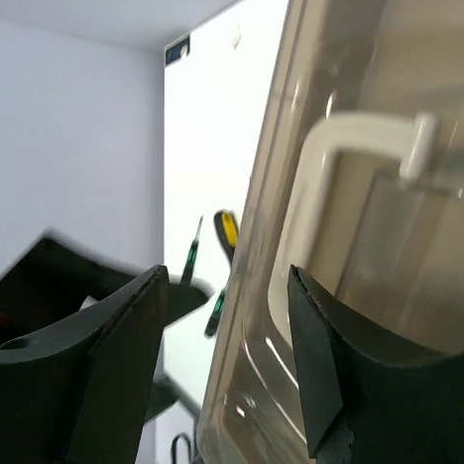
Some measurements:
How far forward until the jaws are level with the lid seen at <456, 76> (cm)? Number only. 10.3
can u tell if the lid seen at <456, 76> is left or right of gripper right
